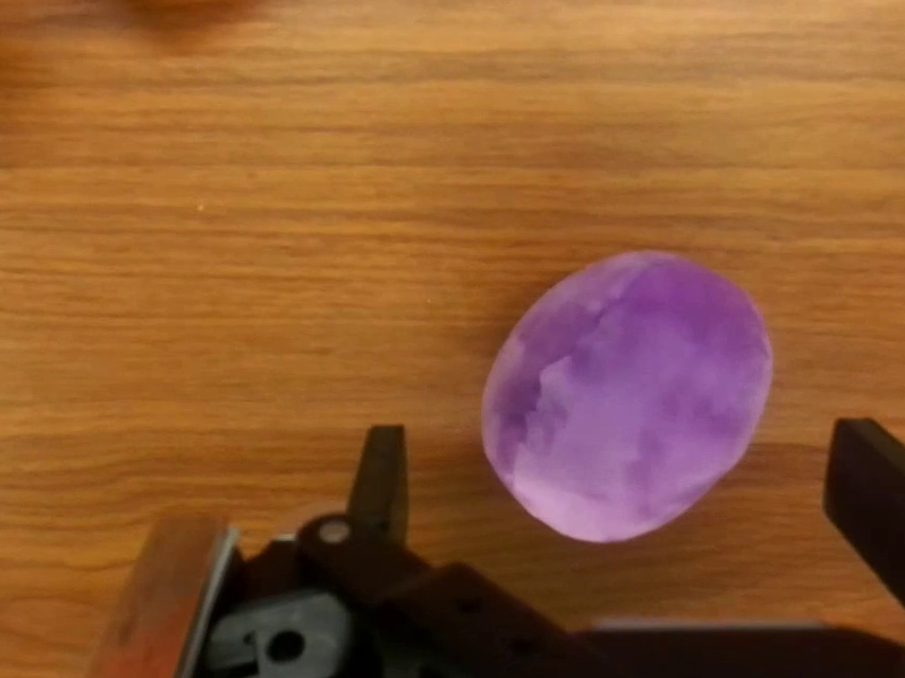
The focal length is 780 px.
Input: How wide does the round purple toy measure?
(A) 0.029 m
(B) 0.070 m
(C) 0.045 m
Output: B
Input: The round purple toy — depth?
(A) 0.288 m
(B) 0.171 m
Output: B
